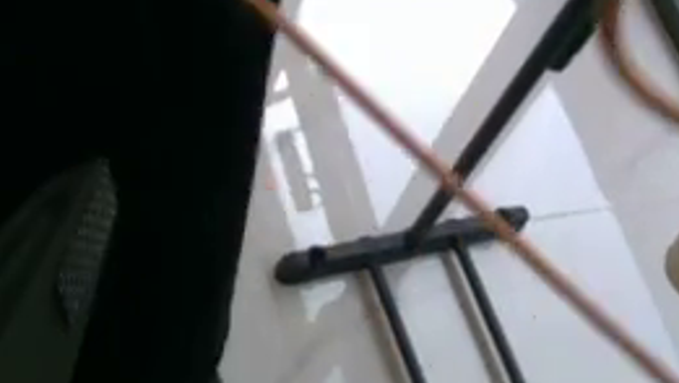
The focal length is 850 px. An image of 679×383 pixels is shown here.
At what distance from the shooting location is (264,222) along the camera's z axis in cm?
130.3

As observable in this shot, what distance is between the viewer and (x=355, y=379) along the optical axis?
4.029ft

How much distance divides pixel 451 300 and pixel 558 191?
303mm

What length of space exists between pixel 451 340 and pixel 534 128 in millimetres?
448

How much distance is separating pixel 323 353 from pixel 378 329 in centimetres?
9.7

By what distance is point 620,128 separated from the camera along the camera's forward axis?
61.45 inches

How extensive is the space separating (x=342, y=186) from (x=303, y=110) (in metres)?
0.146

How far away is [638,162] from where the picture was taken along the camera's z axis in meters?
1.530

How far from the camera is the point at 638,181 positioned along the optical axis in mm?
1508

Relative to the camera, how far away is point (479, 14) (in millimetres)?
1600

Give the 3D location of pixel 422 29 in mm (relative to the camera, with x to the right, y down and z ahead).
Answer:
(156, -297, 1549)

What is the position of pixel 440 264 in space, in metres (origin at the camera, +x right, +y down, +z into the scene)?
(0.167, 0.119, 1.363)

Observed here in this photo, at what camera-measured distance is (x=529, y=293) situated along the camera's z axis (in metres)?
1.359

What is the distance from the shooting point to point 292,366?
3.974 ft

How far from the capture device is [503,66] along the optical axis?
5.078ft

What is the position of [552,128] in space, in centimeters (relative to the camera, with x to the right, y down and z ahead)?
(39.4, -11.5, 153.3)
